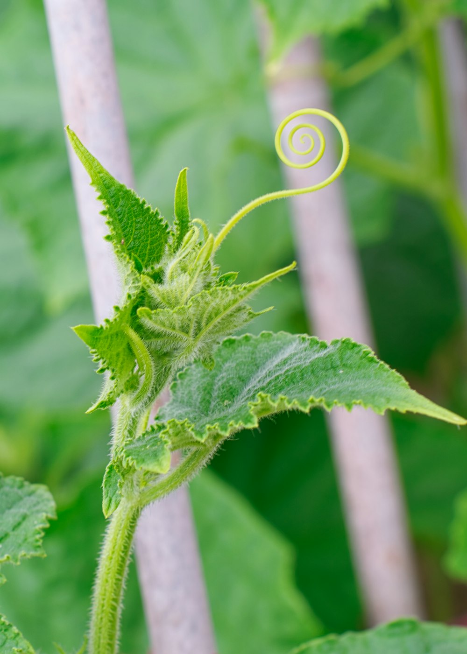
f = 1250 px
### Determine the physical width of the light green tendril tip. Tell me briefly.
I'd say 0.6 in.

### If you measured the dark green leaf at (126, 214) with a tape, what would you get along its longest side? Tell me briefly.
Estimated 1.4 in.

### Estimate depth: the dark green leaf at (126, 214). Tell me briefly.
The camera is 10.6 in from the dark green leaf at (126, 214).

